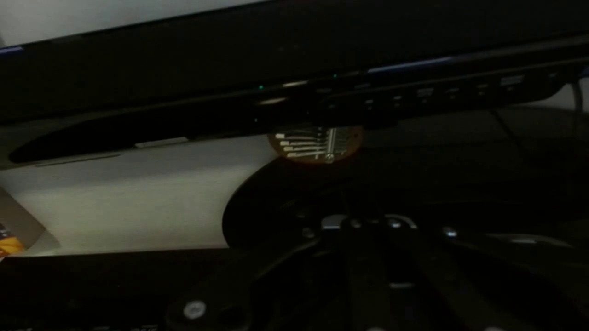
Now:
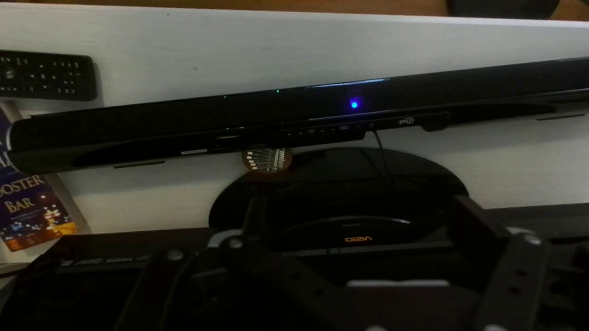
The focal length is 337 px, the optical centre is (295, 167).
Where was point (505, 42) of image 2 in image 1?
out of view
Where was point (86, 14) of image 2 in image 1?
out of view
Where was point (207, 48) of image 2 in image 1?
out of view
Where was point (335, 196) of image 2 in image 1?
[432, 196]
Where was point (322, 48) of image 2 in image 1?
out of view
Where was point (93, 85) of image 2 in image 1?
out of view
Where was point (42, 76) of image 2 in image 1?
out of view
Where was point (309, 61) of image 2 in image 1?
out of view
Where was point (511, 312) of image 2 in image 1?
on the gripper
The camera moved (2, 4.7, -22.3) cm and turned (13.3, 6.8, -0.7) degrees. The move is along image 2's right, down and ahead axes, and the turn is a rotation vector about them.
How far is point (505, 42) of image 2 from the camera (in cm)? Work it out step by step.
Match in image 1: out of view, so can't triangulate
Depth ≈ 45.7 cm
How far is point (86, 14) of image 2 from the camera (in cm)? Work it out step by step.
Match in image 1: out of view, so can't triangulate
Depth ≈ 41.6 cm
